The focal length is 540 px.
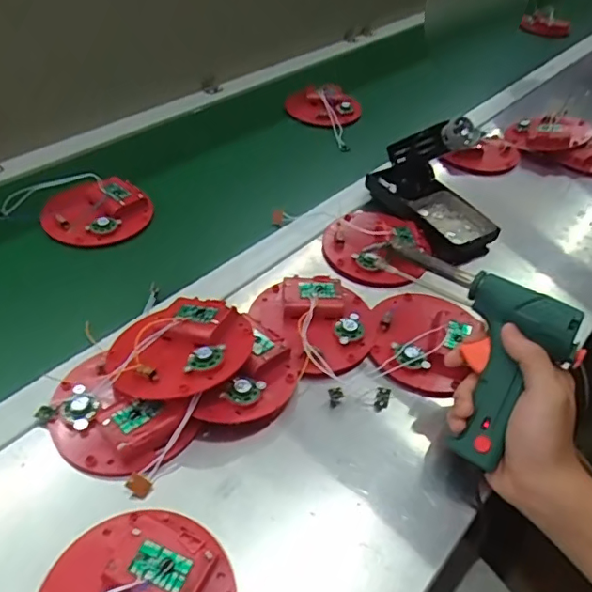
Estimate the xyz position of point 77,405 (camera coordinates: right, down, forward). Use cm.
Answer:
(-17.4, 8.7, 43.1)

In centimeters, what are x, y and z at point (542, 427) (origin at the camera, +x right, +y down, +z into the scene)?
(17.2, 9.2, 37.8)

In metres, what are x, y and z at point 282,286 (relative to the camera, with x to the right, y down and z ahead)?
(-0.014, -0.010, 0.544)

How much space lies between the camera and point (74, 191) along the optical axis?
0.65 m

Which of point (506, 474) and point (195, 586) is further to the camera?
point (506, 474)

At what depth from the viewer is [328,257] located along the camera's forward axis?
0.62 meters

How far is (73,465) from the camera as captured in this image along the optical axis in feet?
1.35

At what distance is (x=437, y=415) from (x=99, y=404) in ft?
0.93

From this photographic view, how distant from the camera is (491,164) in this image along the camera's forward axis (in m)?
0.80

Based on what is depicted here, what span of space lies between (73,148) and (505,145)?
0.79 m

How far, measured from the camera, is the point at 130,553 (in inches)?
13.63

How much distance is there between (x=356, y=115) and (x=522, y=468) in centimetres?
67.0

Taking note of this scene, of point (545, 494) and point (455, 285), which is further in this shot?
point (455, 285)

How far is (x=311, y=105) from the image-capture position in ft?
3.02

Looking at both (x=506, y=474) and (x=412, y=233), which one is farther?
(x=412, y=233)

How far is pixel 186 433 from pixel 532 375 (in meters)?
0.26

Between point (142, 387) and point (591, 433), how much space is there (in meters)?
1.02

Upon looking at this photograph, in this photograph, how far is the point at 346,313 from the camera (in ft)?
1.76

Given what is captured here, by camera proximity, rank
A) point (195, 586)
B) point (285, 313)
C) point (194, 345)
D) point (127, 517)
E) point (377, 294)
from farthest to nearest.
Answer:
point (377, 294) > point (285, 313) > point (194, 345) > point (127, 517) > point (195, 586)

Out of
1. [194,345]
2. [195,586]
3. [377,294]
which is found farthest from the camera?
[377,294]

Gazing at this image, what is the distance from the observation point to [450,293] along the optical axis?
0.47 m

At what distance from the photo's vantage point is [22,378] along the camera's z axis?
3.185 ft

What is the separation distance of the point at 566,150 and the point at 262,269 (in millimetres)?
505
